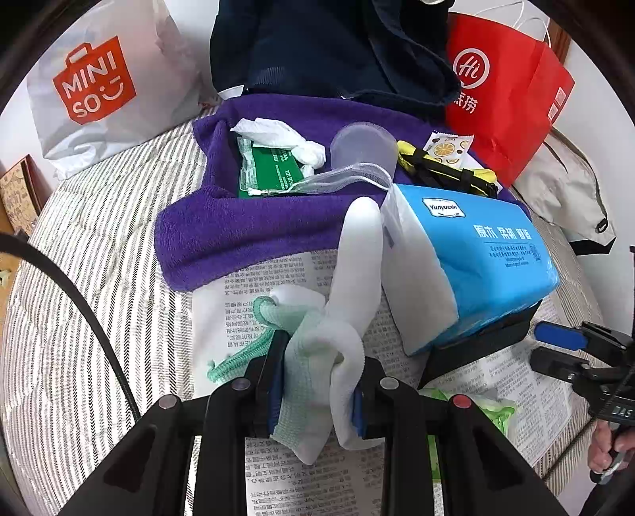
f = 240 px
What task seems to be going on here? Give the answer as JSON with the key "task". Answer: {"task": "picking up or placing a white glove among items on a striped cover"}
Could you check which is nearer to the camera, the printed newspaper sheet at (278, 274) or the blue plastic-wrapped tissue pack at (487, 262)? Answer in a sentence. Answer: Of the printed newspaper sheet at (278, 274) and the blue plastic-wrapped tissue pack at (487, 262), the camera is closer to the blue plastic-wrapped tissue pack.
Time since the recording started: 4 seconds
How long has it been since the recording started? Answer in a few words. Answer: 4 seconds
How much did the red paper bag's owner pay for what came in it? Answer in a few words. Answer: Can't tell from the photo.
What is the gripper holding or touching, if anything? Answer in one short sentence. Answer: The gripper seems to be holding a white fabric glove with a pale green part.
